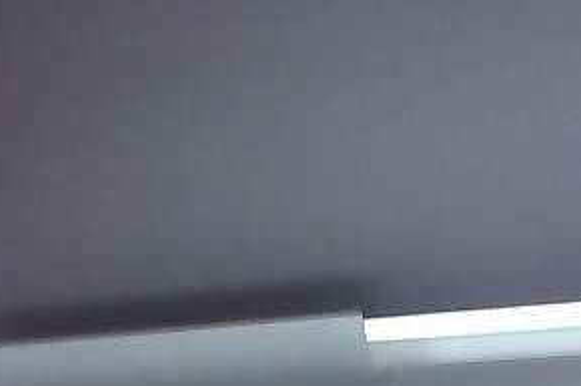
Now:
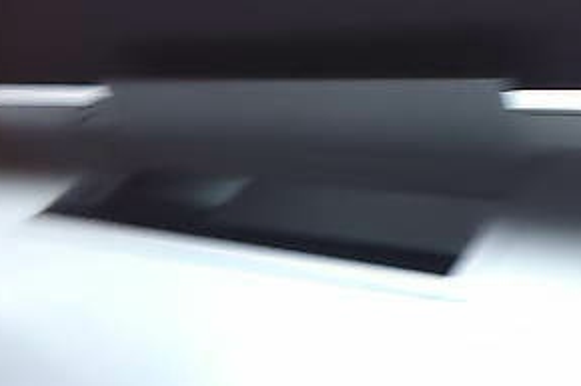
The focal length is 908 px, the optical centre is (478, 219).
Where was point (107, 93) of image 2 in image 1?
out of view
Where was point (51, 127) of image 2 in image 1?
out of view
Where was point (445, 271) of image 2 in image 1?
out of view
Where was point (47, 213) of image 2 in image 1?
out of view
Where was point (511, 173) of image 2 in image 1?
out of view
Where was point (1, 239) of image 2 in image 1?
out of view
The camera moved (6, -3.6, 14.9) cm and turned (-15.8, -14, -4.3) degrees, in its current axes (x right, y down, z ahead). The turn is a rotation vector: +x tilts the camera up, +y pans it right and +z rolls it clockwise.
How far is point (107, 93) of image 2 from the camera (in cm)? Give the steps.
In image 1: out of view, so can't triangulate
Depth by eye: about 70.0 cm
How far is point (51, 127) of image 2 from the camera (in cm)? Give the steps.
In image 1: out of view, so can't triangulate
Depth by eye: about 81.8 cm
